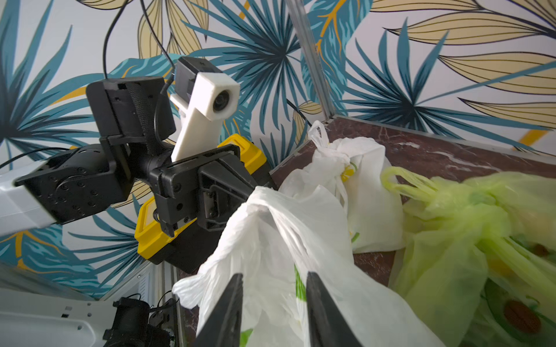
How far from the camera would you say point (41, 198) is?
Around 194 millimetres.
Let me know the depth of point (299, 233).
Around 116 millimetres.
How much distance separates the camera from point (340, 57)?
Around 599 millimetres.
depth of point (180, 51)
Around 507 millimetres.
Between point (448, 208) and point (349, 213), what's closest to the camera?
Point (448, 208).
